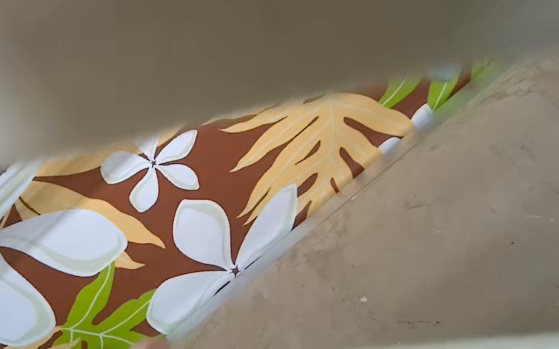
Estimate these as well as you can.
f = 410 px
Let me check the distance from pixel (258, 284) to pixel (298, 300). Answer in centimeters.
I'd say 5.3 cm.
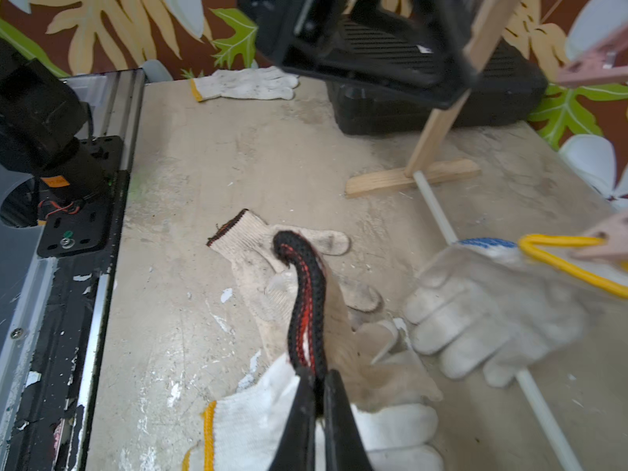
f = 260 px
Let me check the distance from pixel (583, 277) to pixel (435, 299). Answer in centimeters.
I'd say 15.9 cm.
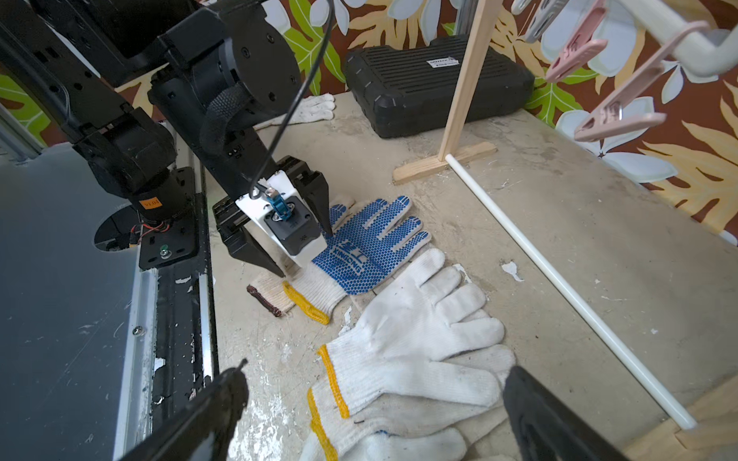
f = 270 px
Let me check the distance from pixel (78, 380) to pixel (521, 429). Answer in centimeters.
I'd say 41.9 cm.
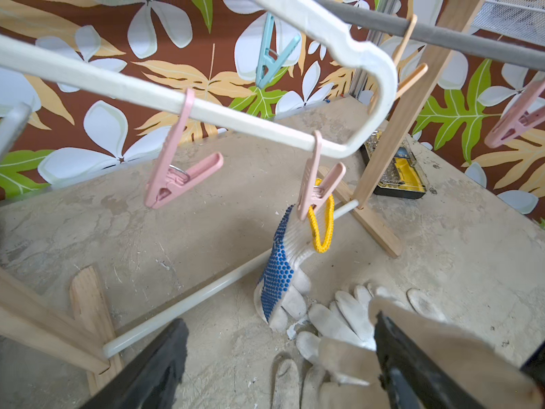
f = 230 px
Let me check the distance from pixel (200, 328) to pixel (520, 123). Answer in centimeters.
I'd say 40.5 cm.
